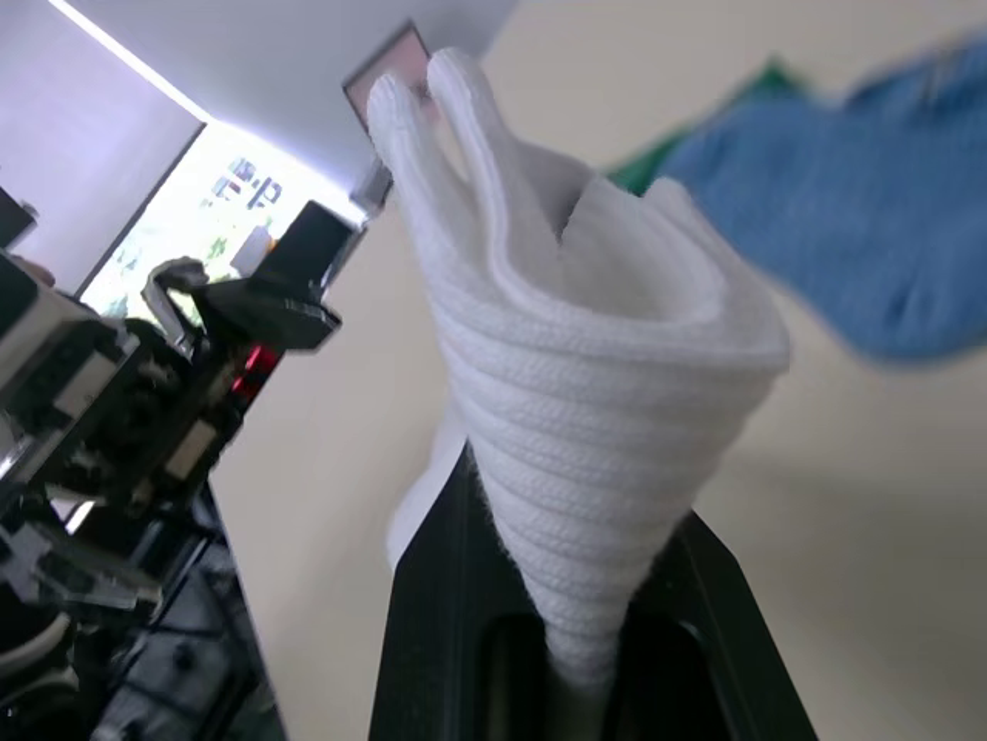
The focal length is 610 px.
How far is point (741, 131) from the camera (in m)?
0.294
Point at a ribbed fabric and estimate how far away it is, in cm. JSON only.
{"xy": [588, 485], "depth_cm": 5.5}
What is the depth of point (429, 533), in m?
0.063
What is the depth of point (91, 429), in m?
0.192
